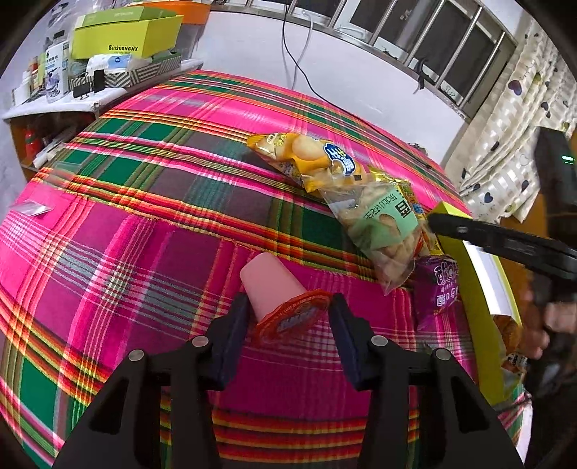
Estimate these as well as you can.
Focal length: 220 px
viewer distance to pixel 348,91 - 600 millimetres
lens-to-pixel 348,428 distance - 97 millimetres
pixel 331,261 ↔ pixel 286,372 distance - 90 millimetres
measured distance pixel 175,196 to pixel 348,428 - 206 millimetres
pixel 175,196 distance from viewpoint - 158 millimetres
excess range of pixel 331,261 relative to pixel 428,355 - 104 millimetres
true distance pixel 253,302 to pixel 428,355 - 88 millimetres
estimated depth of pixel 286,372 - 112 millimetres
